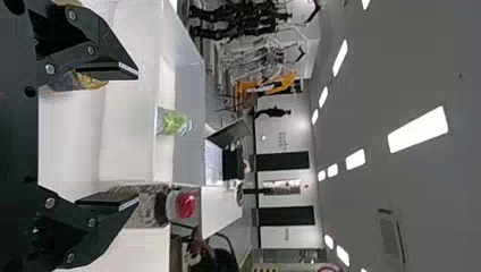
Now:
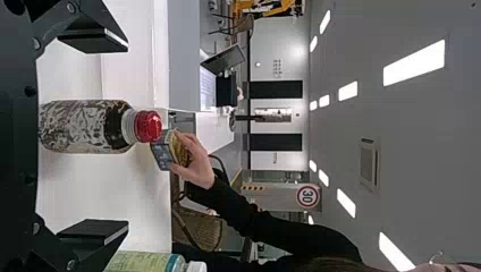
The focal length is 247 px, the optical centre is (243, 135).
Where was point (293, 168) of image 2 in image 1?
[307, 245]
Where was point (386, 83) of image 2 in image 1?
[393, 150]
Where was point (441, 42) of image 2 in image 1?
[440, 108]
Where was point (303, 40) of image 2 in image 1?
[305, 113]
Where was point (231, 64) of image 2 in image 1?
[237, 137]
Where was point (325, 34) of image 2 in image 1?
[324, 108]
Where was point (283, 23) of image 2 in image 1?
[284, 99]
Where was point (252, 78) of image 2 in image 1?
[258, 151]
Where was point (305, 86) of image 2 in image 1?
[312, 157]
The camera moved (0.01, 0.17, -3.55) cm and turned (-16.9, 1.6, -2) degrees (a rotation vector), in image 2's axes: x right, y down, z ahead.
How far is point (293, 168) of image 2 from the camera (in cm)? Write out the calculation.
Same point in image 1: (307, 245)
Lens distortion: small
Corrected for the turn = (307, 245) rotated by (16.9, -1.6, 2) degrees = (293, 167)
Shift in y = 167 - 168 = -1 px, too small to triangulate
Estimated depth: about 668.3 cm
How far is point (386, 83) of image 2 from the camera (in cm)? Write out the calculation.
Same point in image 1: (393, 150)
Lens distortion: small
Corrected for the turn = (393, 150) rotated by (16.9, -1.6, 2) degrees = (388, 82)
Shift in x = 388 - 386 = 2 px, too small to triangulate
Estimated depth: about 333.3 cm
